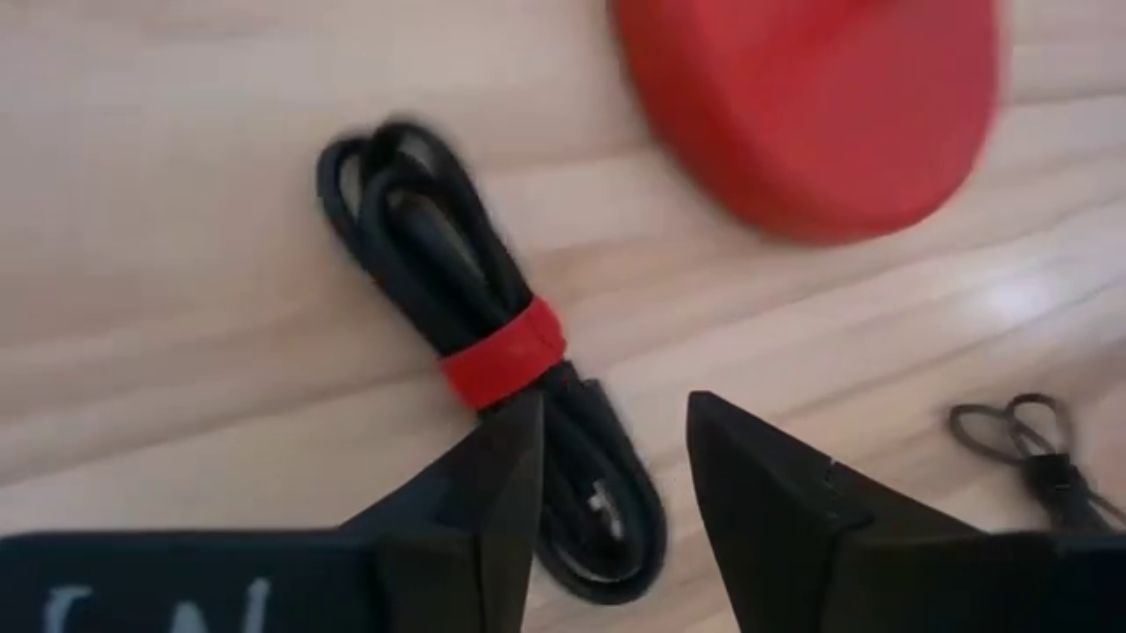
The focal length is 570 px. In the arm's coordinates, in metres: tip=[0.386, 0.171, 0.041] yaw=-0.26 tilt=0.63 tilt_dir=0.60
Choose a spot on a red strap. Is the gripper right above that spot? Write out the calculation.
Red strap: at (495, 368)
Spot straight below the gripper: (558, 415)
Offset right in the image ~ -0.017 m
Offset up in the image ~ 0.011 m
Image right, in the arm's axes = (cos(yaw), sin(yaw)) = (cos(-0.26), sin(-0.26)) = (0.966, -0.257)
Image up, in the arm's axes = (-sin(yaw), cos(yaw)) = (0.257, 0.966)
Move = offset right * image right + offset up * image up = -0.017 * (0.966, -0.257) + 0.011 * (0.257, 0.966) = (-0.014, 0.015) m
Target = tip + move = (0.386, 0.171) + (-0.014, 0.015) = (0.372, 0.186) m
Distance to move = sqrt((-0.014)**2 + 0.015**2) = 0.021 m
Lined up (within 0.02 m)? 0.021 >= 0.02, so no
